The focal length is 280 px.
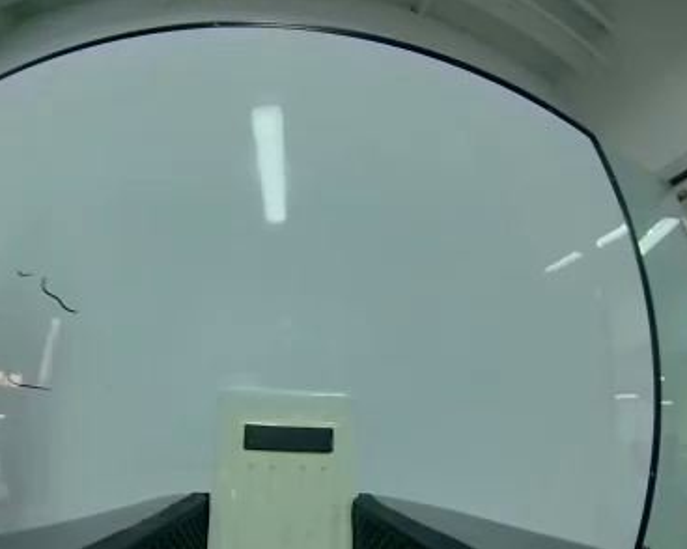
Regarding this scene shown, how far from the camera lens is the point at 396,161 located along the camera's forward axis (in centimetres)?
23.6

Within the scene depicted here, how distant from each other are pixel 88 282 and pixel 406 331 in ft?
0.68

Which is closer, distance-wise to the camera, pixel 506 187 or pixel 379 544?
pixel 379 544

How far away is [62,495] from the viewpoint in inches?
3.06

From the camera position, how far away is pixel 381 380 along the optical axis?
0.16m

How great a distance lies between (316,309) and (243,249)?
0.195 feet

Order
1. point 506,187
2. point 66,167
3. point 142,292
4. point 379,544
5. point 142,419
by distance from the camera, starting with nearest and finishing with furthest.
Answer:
point 379,544
point 142,419
point 142,292
point 66,167
point 506,187

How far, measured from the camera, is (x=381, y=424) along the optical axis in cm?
14.5

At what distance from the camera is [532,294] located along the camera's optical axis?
0.21m

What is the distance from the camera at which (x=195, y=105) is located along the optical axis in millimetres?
227

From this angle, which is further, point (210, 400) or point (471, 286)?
point (471, 286)

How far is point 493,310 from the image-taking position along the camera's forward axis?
197 mm

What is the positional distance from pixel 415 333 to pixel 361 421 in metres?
0.06

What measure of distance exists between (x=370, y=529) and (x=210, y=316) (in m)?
0.13

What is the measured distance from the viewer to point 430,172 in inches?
9.44

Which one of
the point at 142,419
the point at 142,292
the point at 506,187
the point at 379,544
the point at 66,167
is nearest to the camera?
the point at 379,544

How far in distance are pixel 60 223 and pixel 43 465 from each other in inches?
6.89

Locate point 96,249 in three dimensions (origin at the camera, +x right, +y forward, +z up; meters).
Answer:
(-0.163, 0.151, 0.028)

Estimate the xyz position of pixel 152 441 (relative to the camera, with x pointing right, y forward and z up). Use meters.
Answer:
(-0.102, 0.110, -0.086)

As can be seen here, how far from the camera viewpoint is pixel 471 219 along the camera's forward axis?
8.99 inches

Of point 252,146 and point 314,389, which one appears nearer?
point 314,389

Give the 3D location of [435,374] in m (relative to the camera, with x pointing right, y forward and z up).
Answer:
(0.059, 0.165, -0.059)

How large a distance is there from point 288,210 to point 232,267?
0.06 m
